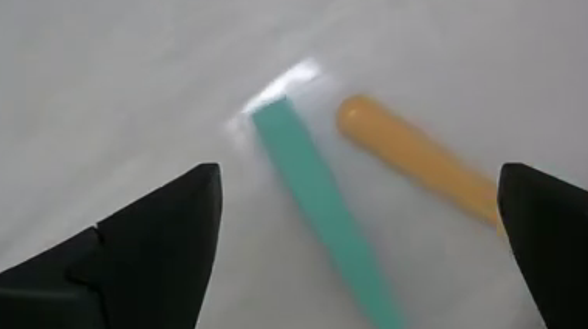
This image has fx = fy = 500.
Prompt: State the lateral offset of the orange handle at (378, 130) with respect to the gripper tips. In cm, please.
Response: right by 1.7 centimetres

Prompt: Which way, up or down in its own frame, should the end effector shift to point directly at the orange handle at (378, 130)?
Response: down

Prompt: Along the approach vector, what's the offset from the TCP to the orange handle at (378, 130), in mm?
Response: 106 millimetres

